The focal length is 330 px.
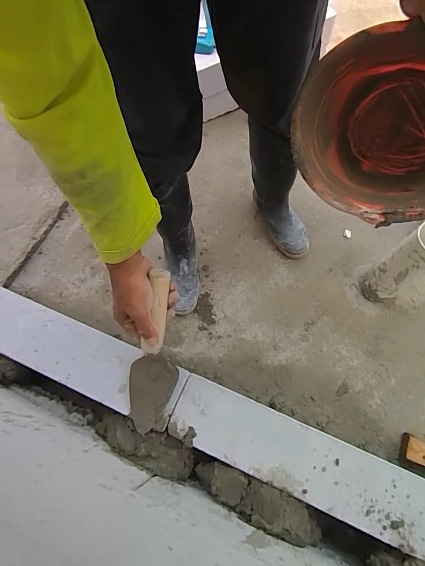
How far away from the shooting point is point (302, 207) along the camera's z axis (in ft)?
3.137

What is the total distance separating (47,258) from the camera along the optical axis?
90.6cm

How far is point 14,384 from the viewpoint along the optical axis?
67.0 cm

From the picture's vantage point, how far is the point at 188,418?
545mm

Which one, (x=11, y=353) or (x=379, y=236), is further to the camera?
(x=379, y=236)

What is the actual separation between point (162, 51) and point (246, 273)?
22.08 inches

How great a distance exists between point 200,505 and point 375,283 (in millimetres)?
609

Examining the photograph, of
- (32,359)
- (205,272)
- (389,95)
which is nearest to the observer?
(389,95)

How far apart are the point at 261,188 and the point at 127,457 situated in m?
0.649

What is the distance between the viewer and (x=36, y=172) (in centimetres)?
98.1

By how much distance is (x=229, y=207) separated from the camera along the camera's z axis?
96.9 cm

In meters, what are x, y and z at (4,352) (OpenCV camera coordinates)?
(-0.359, 0.116, 0.595)

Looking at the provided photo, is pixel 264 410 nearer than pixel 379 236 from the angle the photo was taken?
Yes

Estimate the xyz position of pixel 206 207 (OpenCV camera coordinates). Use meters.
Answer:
(-0.016, -0.233, 0.973)

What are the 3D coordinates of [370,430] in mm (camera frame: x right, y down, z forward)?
(358, 326, 741)

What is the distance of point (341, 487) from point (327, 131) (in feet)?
1.793

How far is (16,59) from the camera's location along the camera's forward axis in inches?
8.19

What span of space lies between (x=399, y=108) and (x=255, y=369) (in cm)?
60.5

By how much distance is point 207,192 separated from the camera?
992 millimetres

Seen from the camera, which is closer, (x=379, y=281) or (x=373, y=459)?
(x=373, y=459)

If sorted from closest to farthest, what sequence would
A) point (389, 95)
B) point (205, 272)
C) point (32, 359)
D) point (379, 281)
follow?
point (389, 95), point (32, 359), point (379, 281), point (205, 272)

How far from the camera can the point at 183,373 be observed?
572 millimetres

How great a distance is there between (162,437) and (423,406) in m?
0.603
